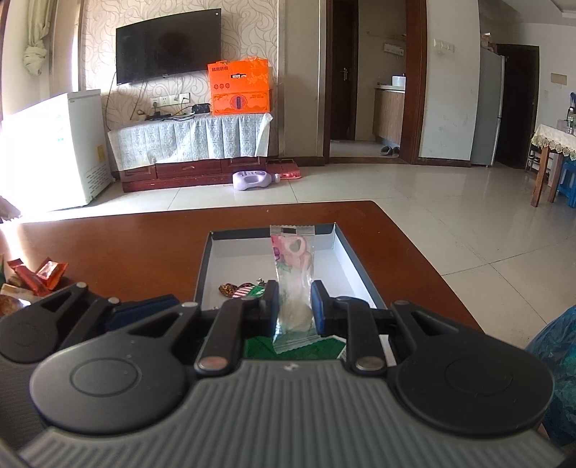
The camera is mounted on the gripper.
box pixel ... (345, 252)
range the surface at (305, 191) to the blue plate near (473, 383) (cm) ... blue plate not found
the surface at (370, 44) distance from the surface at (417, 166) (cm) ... 195
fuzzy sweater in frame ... nope
